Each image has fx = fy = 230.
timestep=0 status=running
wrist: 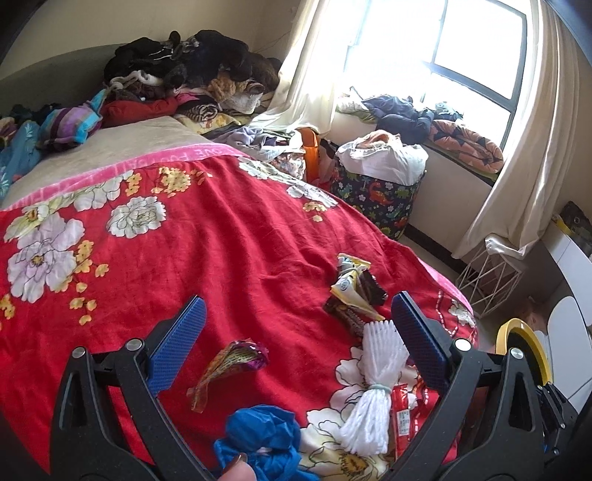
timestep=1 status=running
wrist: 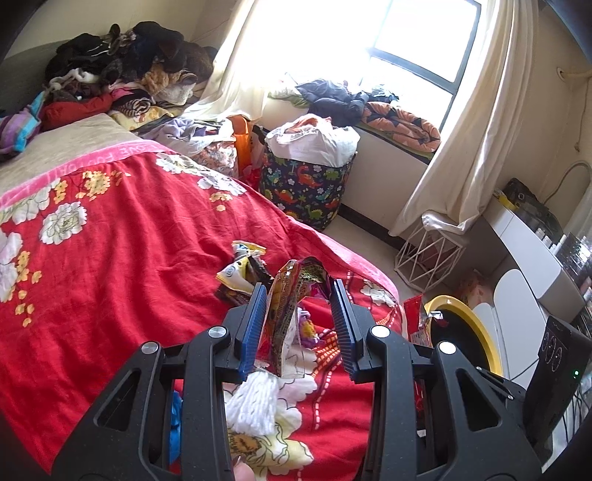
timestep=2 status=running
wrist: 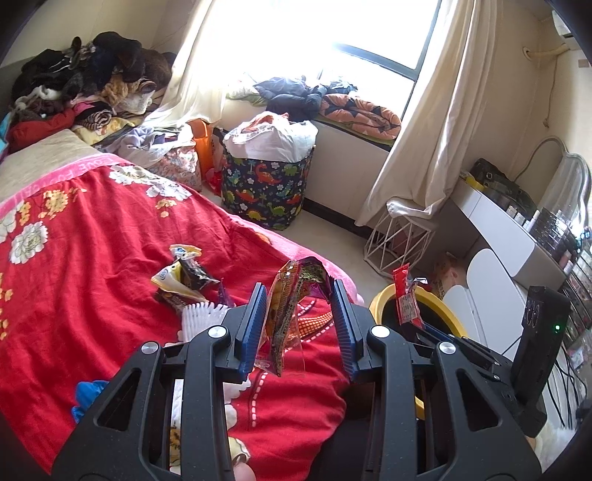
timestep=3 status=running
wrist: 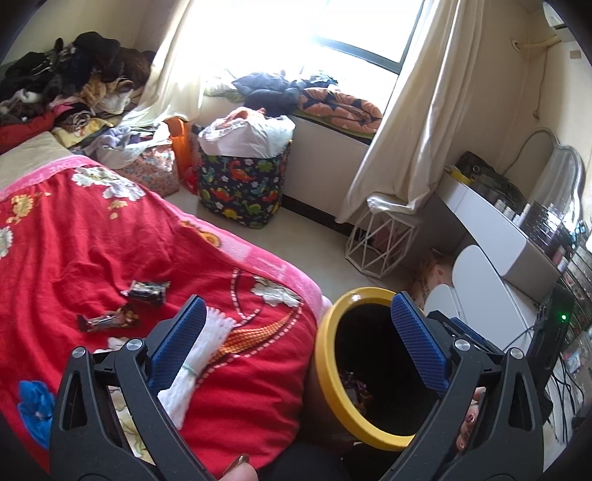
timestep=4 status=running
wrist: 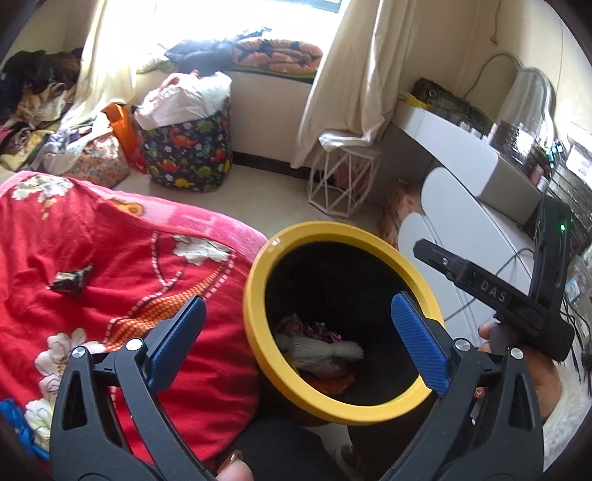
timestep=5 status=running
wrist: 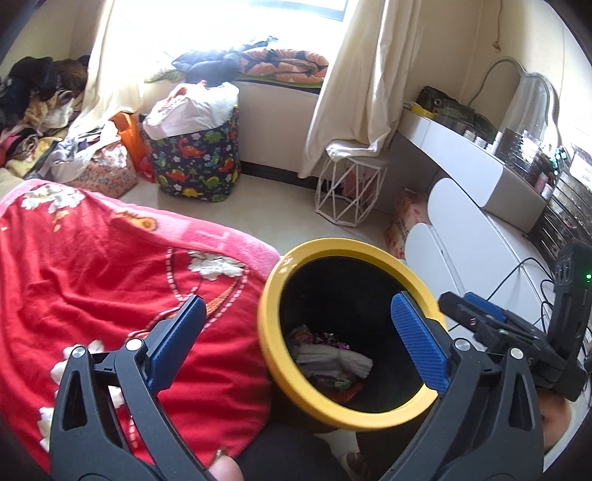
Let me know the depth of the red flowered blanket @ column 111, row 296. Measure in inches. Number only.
8.3

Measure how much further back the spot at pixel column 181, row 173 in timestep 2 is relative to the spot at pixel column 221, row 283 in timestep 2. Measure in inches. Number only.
37.6

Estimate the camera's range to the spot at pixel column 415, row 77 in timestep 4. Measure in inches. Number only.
37.8

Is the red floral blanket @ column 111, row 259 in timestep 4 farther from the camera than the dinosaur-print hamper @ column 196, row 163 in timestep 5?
nope

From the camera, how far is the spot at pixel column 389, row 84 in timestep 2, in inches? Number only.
62.7

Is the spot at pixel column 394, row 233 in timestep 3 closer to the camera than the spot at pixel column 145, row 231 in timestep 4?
nope

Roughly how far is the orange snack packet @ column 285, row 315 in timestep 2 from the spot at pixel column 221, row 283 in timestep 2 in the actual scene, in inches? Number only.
6.7

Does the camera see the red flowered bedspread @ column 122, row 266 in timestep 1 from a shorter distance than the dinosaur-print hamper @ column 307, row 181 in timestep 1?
yep

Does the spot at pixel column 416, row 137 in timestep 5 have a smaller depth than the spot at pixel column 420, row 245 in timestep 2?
yep

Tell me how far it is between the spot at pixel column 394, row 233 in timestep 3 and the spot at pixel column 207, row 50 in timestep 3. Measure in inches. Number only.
70.2

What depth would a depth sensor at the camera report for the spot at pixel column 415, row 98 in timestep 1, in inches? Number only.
61.8

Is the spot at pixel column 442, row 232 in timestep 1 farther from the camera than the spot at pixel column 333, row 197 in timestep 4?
nope

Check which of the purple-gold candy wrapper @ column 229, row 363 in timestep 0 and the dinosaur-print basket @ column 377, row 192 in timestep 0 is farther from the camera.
dinosaur-print basket

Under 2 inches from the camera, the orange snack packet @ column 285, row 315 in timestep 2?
nope

